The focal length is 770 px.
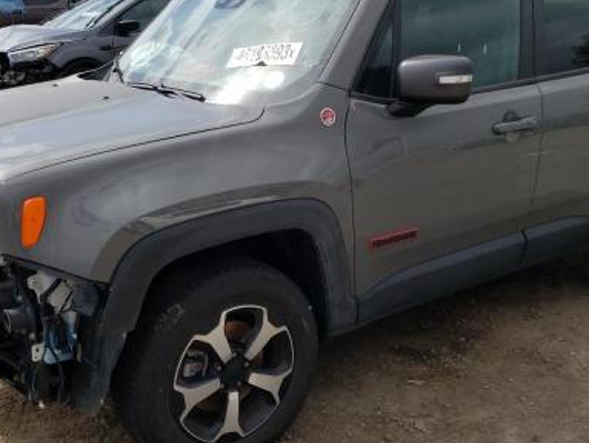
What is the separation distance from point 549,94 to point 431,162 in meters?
0.87

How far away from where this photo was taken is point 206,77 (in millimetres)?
3180

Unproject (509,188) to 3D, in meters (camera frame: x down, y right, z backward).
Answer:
(-0.15, 0.97, -3.50)

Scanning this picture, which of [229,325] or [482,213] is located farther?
[482,213]

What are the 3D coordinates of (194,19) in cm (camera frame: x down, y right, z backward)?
(-97, -48, -365)

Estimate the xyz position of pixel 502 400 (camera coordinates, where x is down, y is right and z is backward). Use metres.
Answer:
(0.78, 0.90, -3.41)

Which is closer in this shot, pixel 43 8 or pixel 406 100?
pixel 406 100

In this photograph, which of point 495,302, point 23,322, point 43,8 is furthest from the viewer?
point 43,8

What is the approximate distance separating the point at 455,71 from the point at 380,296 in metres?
0.94

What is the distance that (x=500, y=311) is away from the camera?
429 centimetres

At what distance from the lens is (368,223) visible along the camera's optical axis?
9.83ft

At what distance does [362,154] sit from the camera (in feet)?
9.62

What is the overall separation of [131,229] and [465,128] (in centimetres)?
154

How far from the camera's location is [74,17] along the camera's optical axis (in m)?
10.4

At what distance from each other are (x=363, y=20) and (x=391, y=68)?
219 millimetres

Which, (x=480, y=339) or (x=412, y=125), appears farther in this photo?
(x=480, y=339)

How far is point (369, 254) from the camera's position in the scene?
3.05 m

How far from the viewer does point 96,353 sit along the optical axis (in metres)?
2.44

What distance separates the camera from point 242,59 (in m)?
3.14

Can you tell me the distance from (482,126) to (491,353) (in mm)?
1180

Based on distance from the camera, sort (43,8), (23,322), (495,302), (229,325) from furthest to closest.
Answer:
1. (43,8)
2. (495,302)
3. (229,325)
4. (23,322)

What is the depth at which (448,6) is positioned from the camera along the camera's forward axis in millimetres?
3302

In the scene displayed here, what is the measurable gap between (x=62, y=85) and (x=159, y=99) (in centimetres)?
84
